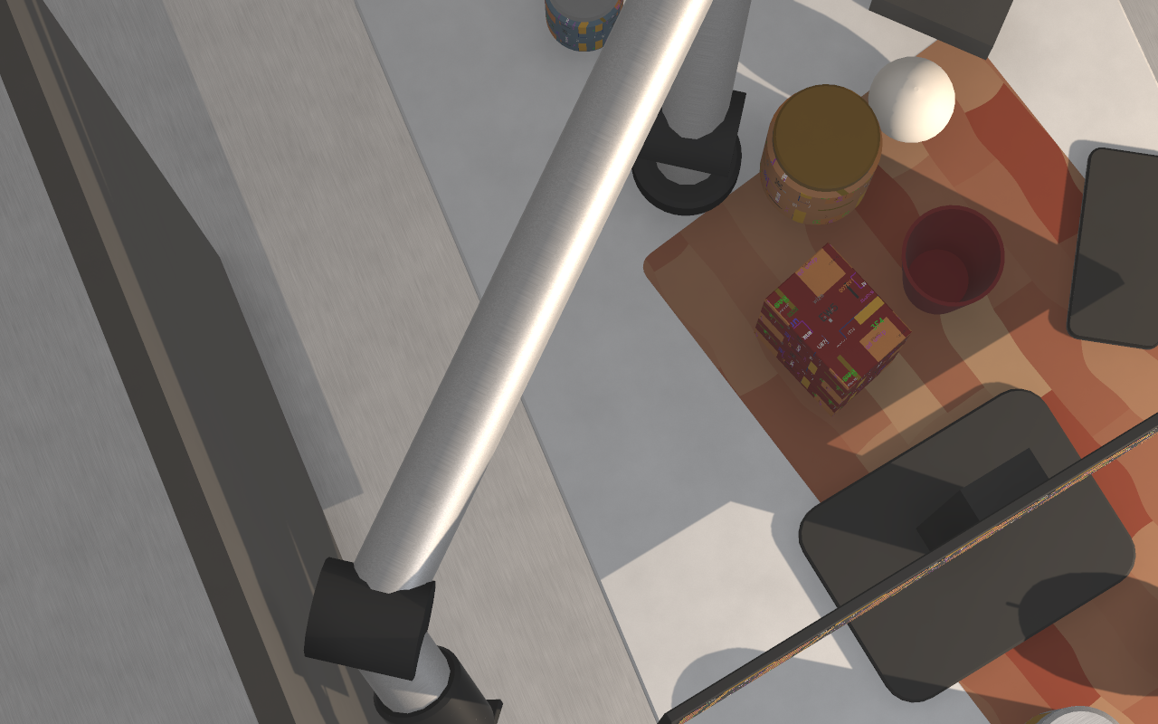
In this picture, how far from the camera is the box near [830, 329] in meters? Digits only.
2.06
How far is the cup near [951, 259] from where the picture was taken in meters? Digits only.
2.22
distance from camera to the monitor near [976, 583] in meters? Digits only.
2.18
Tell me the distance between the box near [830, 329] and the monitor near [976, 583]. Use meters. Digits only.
0.25
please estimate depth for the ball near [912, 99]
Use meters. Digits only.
2.18
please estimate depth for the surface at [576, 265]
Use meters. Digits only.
1.81
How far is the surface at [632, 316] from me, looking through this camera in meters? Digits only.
2.22
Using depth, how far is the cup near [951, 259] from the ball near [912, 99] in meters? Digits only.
0.13
